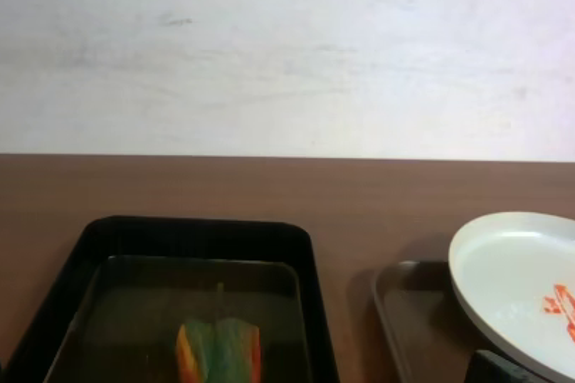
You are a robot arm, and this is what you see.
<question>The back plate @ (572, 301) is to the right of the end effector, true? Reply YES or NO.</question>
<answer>YES</answer>
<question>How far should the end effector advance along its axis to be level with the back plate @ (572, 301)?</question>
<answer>23.0 cm</answer>
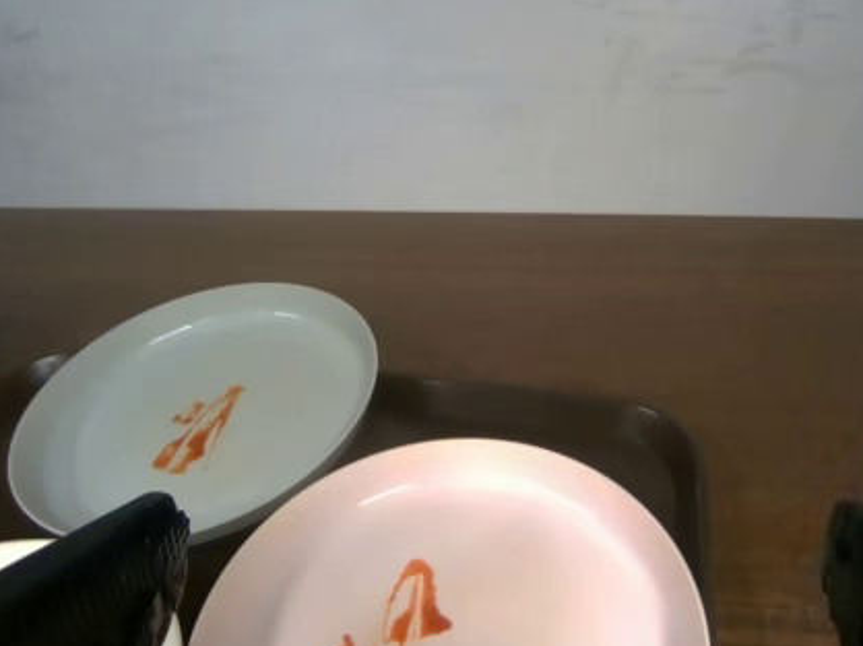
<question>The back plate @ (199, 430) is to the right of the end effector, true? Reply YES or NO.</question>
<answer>NO</answer>
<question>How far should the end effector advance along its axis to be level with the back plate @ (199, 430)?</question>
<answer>22.3 cm</answer>
